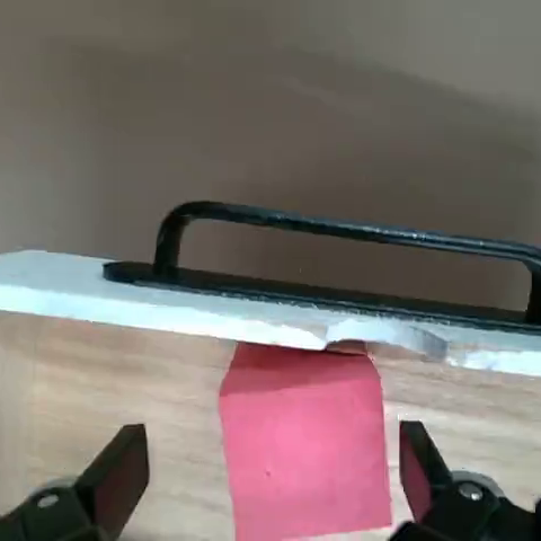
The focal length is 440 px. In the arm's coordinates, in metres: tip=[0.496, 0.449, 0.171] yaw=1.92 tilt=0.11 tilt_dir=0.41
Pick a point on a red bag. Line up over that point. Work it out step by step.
Red bag: at (302, 438)
Where the gripper would land: (277, 424)
Error right in the picture ≈ 0.009 m
Error up in the picture ≈ -0.005 m
Picture right, in the arm's axes = (cos(yaw), sin(yaw)) = (cos(1.92), sin(1.92)) = (-0.342, 0.940)
Picture up, in the arm's axes = (-sin(yaw), cos(yaw)) = (-0.940, -0.342)
Move = error right · picture right + error up · picture up = 0.009 · (-0.342, 0.940) + (-0.005) · (-0.940, -0.342) = (0.002, 0.010) m
Target = tip + move = (0.496, 0.449) + (0.002, 0.010) = (0.498, 0.459) m
Length of the move = √(0.002² + 0.010²) = 0.010 m
Lined up already (within 0.02 m)? 0.010 < 0.02, so yes
